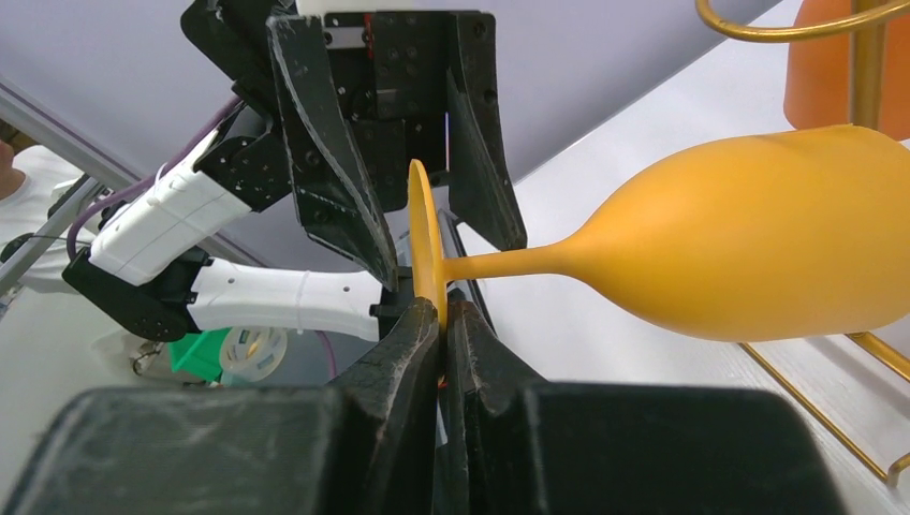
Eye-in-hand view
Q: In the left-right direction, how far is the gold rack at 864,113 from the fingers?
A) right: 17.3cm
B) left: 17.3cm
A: A
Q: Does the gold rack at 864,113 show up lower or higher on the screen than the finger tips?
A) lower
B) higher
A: B
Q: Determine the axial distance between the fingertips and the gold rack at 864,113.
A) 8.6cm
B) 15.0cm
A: A
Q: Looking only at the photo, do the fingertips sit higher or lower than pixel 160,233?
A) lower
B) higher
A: A
